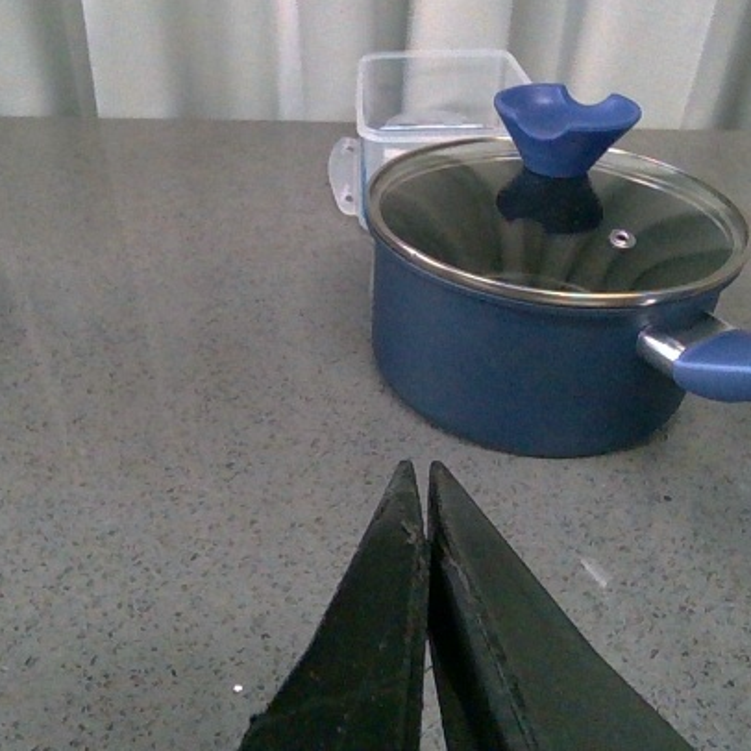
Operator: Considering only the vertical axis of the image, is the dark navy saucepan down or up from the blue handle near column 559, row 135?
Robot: down
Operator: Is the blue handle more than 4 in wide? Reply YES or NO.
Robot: NO
